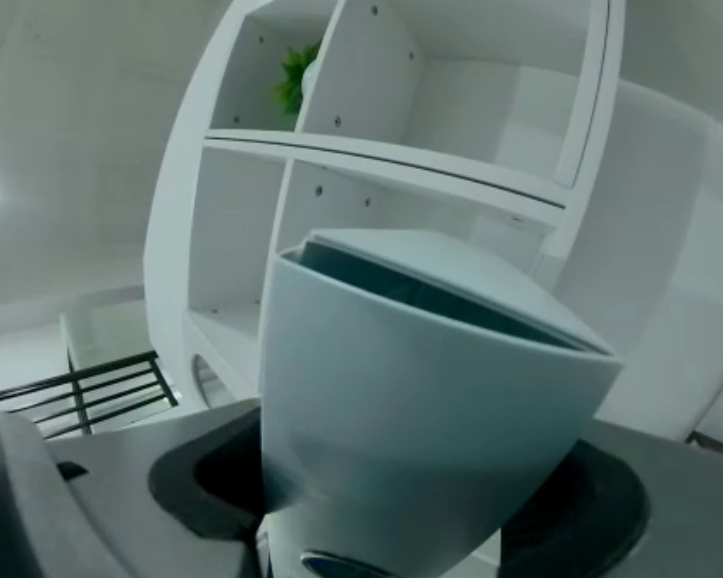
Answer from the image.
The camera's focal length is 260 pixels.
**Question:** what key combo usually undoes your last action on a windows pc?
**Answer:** ctrl + z

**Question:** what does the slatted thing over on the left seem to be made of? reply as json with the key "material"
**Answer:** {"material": "metal"}

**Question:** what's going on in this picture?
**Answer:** a gripper is around a pale, tapered container with a slanted lid, in front of a white shelving unit with a bit of greenery on it.

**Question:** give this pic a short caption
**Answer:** gripper holding a pale container by white shelves

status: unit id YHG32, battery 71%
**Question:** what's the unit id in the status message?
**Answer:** the unit id is YHG32.

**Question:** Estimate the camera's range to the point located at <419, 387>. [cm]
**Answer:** 5.0

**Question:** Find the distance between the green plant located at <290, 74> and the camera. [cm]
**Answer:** 36.4

